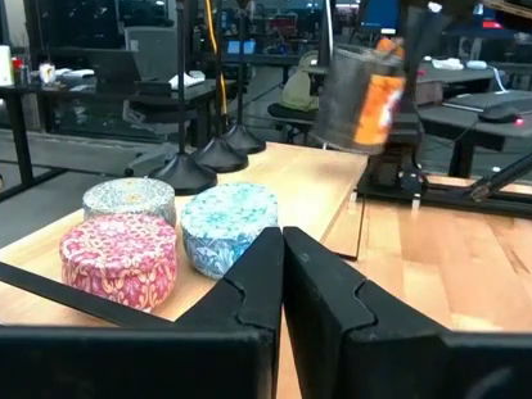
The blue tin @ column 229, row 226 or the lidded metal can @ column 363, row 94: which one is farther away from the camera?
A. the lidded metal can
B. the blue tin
A.
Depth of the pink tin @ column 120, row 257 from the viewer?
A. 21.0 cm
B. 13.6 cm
A.
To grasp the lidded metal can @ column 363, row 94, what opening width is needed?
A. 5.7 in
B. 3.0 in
B.
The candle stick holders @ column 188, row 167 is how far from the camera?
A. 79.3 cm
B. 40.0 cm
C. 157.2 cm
B.
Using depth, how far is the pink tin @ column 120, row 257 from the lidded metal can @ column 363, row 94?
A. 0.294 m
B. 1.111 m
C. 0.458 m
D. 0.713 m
A.
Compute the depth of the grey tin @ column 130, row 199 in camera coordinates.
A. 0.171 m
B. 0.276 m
B.
